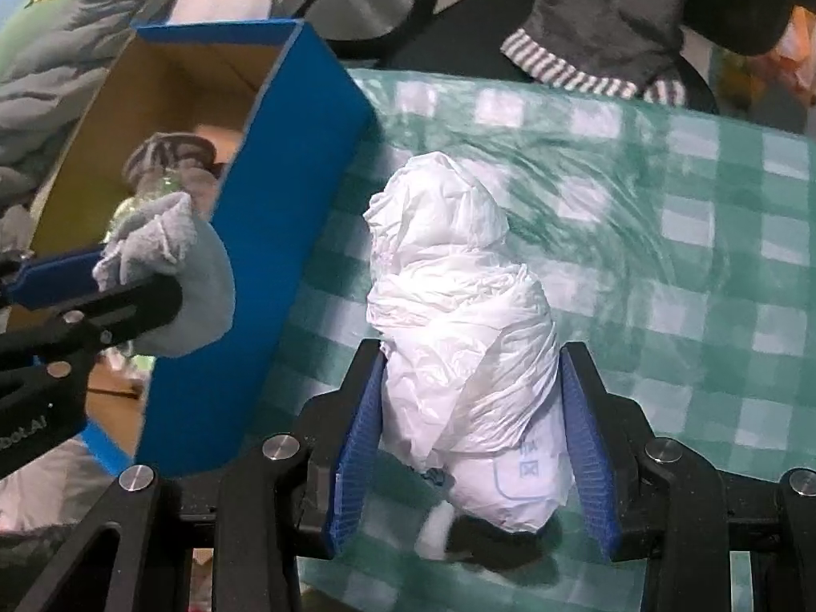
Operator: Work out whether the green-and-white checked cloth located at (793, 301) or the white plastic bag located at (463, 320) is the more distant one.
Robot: the green-and-white checked cloth
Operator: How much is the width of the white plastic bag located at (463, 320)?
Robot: 1.5 inches
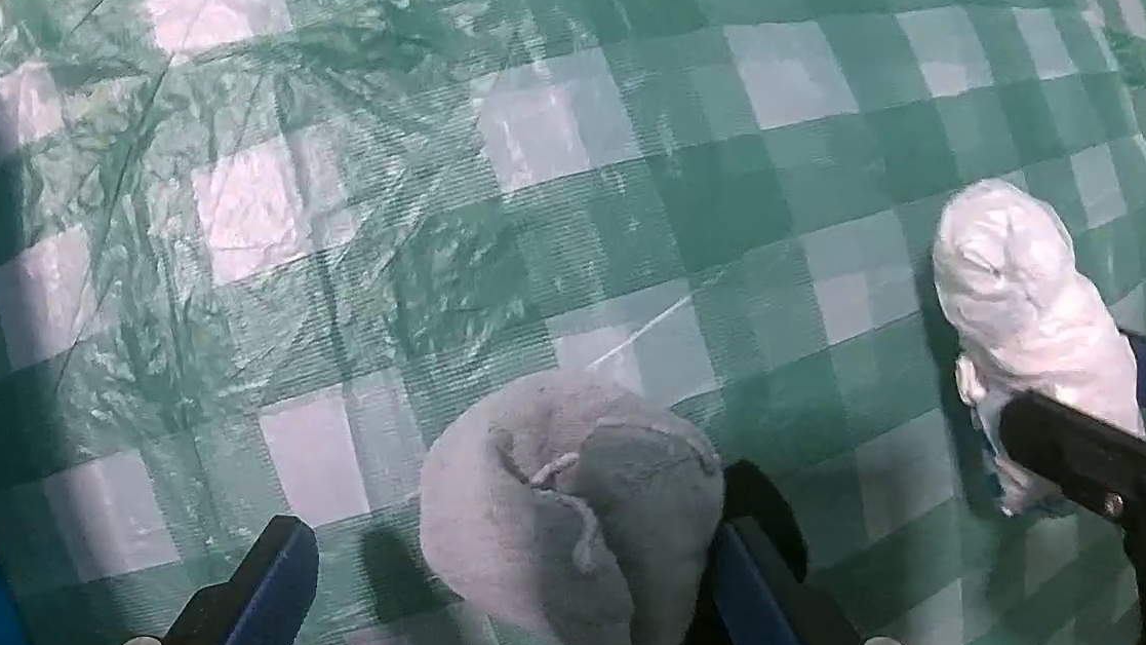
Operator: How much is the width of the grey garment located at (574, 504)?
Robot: 2.2 inches
